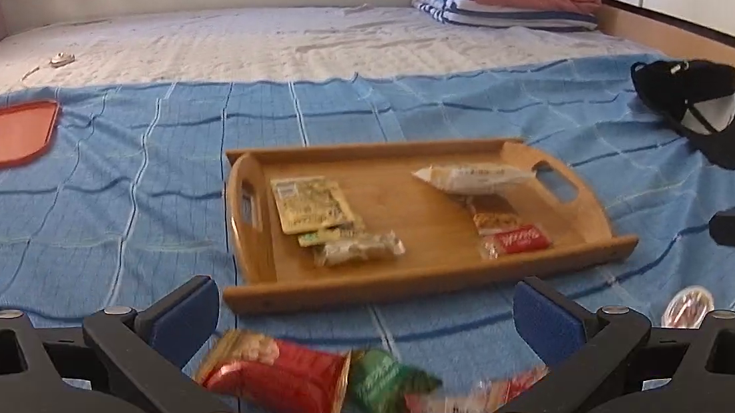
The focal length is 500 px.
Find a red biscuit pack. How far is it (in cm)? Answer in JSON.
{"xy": [516, 241], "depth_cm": 43.5}
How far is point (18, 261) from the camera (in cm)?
36.7
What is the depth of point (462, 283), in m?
0.389
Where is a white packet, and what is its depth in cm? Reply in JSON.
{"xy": [471, 177], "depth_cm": 46.7}
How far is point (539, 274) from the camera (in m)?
0.407
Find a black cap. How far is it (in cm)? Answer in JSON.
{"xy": [714, 115], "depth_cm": 76.0}
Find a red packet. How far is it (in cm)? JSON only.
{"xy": [279, 374], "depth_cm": 26.9}
